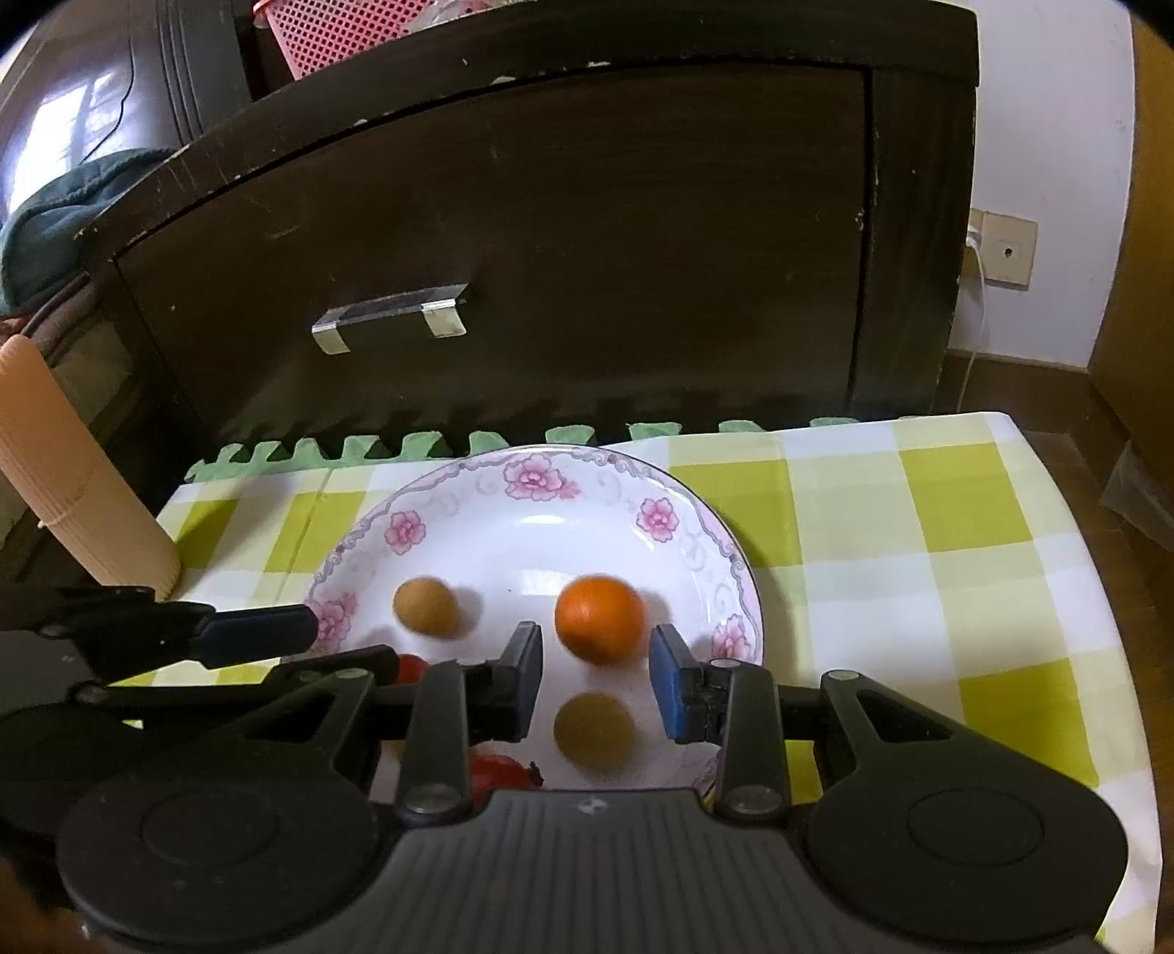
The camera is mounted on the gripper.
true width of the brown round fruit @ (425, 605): 3 centimeters.
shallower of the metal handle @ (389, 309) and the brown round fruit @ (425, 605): The brown round fruit.
